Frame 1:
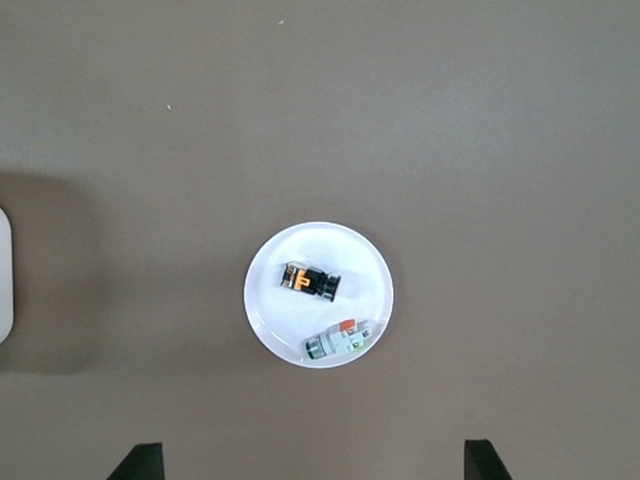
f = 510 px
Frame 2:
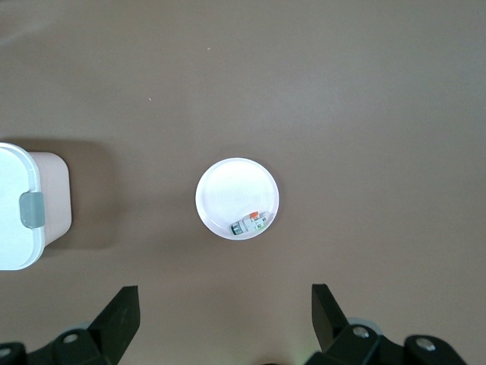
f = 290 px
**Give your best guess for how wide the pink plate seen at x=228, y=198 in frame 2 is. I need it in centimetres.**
approximately 18.6 cm

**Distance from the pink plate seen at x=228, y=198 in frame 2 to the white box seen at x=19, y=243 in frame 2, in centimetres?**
approximately 40.8 cm

